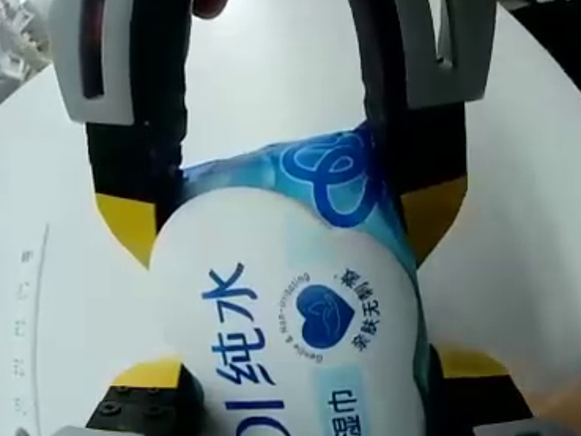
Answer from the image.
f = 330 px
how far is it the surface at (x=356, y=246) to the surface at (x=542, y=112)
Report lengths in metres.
0.251 m
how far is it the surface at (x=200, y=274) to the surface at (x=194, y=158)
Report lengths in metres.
0.206 m
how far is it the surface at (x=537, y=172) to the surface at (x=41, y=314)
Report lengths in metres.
0.445 m
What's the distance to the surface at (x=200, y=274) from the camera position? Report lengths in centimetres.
8.9 cm
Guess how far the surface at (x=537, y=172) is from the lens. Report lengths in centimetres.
19.4 cm
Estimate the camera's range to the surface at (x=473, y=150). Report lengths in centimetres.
21.5 cm
